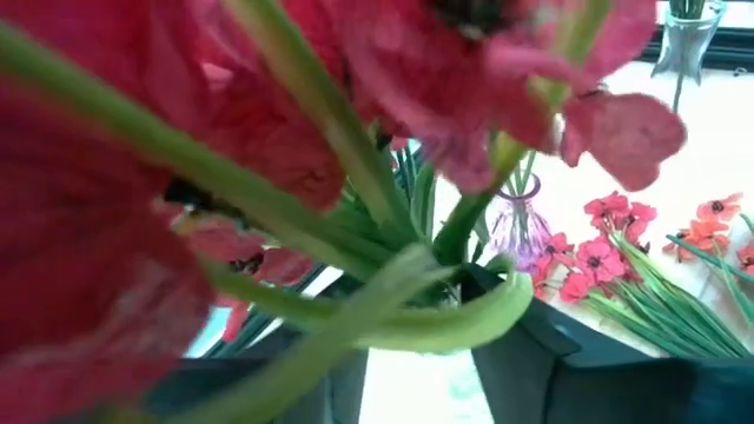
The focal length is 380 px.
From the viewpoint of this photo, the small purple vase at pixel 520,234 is 34.8 centimetres away.
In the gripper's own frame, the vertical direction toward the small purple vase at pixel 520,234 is down.
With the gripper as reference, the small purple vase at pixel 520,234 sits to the right.
